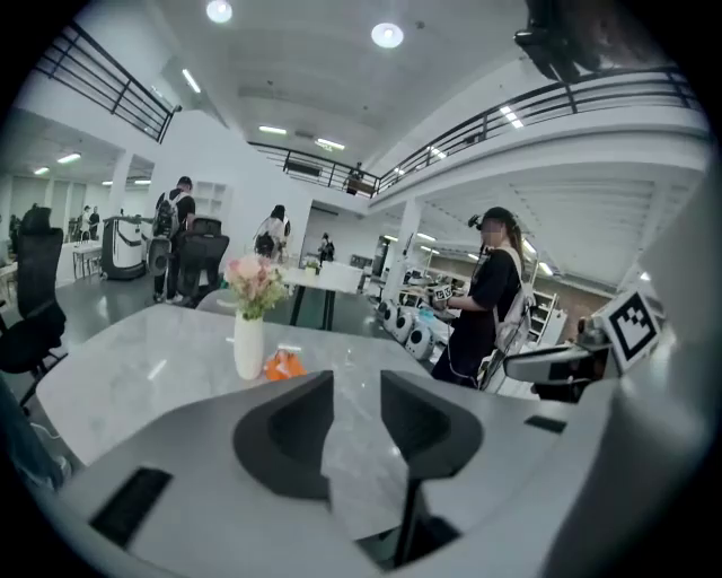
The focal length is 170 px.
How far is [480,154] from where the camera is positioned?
1411 mm

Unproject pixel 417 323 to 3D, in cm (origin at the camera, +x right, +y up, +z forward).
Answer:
(79.1, -46.8, 219.6)

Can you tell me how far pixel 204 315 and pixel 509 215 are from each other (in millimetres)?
1661

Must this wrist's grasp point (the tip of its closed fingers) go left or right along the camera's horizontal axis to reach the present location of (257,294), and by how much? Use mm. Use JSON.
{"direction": "left", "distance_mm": 208}

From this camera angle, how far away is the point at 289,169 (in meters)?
4.242

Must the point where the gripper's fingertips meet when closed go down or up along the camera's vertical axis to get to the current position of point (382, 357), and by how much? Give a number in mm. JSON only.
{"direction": "down", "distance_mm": 218}

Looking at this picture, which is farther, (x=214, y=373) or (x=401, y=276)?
(x=401, y=276)

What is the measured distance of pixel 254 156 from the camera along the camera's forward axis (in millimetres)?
2449

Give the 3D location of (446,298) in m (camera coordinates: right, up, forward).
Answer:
(0.522, -0.059, 0.955)

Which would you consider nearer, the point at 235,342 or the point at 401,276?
the point at 235,342

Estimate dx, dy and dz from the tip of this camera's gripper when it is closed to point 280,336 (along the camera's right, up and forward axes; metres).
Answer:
(-0.310, -0.132, 0.497)

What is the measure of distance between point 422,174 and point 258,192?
118.08 inches

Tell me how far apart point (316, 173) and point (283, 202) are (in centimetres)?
231.9

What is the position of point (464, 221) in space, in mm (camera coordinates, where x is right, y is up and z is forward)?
(2741, 1750, 3867)

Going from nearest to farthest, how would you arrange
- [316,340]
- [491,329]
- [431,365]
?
[316,340] < [491,329] < [431,365]

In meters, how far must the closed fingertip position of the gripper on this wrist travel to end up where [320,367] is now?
0.455

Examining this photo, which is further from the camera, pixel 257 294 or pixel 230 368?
pixel 230 368

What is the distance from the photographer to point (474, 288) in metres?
0.879

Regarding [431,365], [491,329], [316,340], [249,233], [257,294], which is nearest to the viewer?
[257,294]

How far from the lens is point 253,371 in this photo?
14.41 inches

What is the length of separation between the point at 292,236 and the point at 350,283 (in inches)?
89.93

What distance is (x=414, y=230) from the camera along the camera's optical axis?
119.14 inches

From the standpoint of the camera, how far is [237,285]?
0.283 meters

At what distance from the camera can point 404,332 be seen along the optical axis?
7.568 feet

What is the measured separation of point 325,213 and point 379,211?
2097mm

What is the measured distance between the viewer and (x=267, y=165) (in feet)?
8.604

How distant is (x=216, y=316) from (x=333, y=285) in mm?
1067
